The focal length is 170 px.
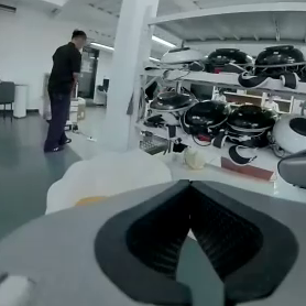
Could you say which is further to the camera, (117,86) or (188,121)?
(117,86)

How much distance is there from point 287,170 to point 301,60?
0.880 m

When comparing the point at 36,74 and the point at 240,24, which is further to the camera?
the point at 36,74

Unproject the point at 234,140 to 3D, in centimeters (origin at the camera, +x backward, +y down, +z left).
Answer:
(-92.1, -5.8, -48.4)

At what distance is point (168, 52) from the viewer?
1.057 meters

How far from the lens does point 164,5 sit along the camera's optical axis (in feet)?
6.852

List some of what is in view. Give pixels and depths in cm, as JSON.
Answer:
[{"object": "seat", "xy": [107, 173], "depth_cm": 128.6}]

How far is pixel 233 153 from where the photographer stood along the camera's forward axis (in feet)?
2.595

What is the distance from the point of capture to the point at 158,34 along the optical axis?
10.214 feet

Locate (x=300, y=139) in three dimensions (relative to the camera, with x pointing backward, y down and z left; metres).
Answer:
(-0.644, -0.021, -0.731)

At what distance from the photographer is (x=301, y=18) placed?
47.3 centimetres

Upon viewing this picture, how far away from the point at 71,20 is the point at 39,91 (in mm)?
1944

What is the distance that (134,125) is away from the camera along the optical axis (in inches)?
53.68

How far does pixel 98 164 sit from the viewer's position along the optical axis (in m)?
1.306

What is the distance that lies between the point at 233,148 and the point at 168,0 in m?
2.633

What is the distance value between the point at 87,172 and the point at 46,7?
394.0cm

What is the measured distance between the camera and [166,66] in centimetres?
103.9

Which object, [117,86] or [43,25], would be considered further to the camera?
[43,25]
